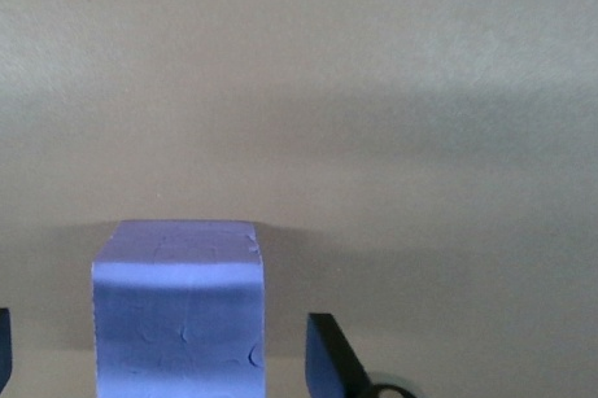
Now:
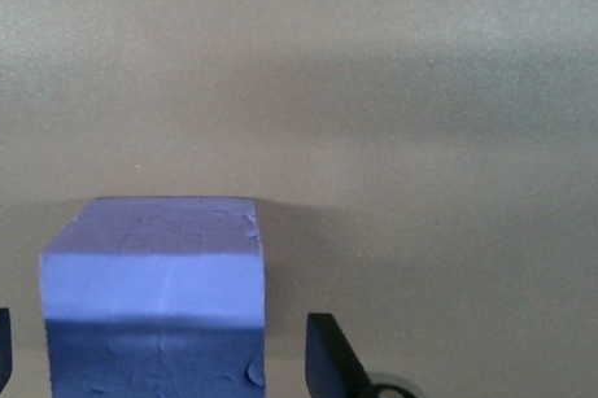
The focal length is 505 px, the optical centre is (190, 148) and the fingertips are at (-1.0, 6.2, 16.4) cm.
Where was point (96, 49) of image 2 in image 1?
[118, 87]
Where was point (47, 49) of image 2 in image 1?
[73, 85]
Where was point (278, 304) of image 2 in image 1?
[273, 309]
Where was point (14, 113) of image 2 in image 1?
[46, 142]
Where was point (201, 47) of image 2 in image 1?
[211, 83]
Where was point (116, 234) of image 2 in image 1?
[148, 248]
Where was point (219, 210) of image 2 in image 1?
[226, 231]
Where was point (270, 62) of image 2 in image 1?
[271, 98]
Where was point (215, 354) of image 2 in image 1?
[226, 341]
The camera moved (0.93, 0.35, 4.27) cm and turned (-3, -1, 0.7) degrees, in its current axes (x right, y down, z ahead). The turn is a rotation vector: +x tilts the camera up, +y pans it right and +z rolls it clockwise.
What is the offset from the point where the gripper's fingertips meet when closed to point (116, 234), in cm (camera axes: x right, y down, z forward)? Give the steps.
In image 1: (148, 248)
Lens distortion: small
With the camera's turn undone = (148, 248) rotated by (3, 1, -0.7) degrees = (158, 221)
Disparity in x = 158 - 116 = 42 px
Pixels from centre = 158 - 190 = -32 px
Depth = (focal length · move right - pixels from centre · move ahead) / disparity = (505 · 0.93 - (-32) · 4.27) / 42 = (469.65 - (-136.64)) / 42 = 606.29 / 42 = 14.4 cm
Right of the camera = (x - centre x) · depth / focal length = (116 - 190) · 14.4 / 505 = -2.1 cm
Down from the camera = (y - centre y) · depth / focal length = (234 - 148) · 14.4 / 505 = 2.5 cm
Offset = (right, down, depth) - fingertips = (-2.1, 2.5, 14.4) - (-1.0, 6.2, 16.4) = (-1.1, -3.7, -2.0) cm
Between the fingers? no
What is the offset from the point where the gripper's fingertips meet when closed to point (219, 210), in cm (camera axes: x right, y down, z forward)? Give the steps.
In image 1: (226, 231)
Lens distortion: small
With the camera's turn undone = (226, 231) rotated by (3, 1, -0.7) degrees = (235, 204)
Disparity in x = 235 - 219 = 16 px
Pixels from centre = 235 - 190 = 45 px
Depth = (focal length · move right - pixels from centre · move ahead) / disparity = (505 · 0.93 - 45 · 4.27) / 16 = (469.65 - 192.15) / 16 = 277.5 / 16 = 17.3 cm
Right of the camera = (x - centre x) · depth / focal length = (219 - 190) · 17.3 / 505 = 1.0 cm
Down from the camera = (y - centre y) · depth / focal length = (210 - 148) · 17.3 / 505 = 2.1 cm
Offset = (right, down, depth) - fingertips = (1.0, 2.1, 17.3) - (-1.0, 6.2, 16.4) = (2.0, -4.1, 0.9) cm
Between the fingers? no
